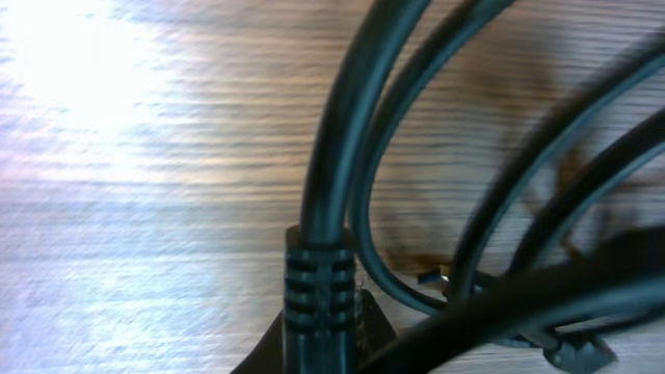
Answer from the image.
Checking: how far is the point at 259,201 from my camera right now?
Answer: about 11 centimetres
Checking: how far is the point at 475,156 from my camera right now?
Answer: about 11 centimetres
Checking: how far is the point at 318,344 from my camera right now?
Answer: about 6 centimetres
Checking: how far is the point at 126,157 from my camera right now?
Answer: about 10 centimetres
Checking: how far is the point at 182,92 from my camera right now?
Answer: about 10 centimetres
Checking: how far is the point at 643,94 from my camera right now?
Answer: about 11 centimetres
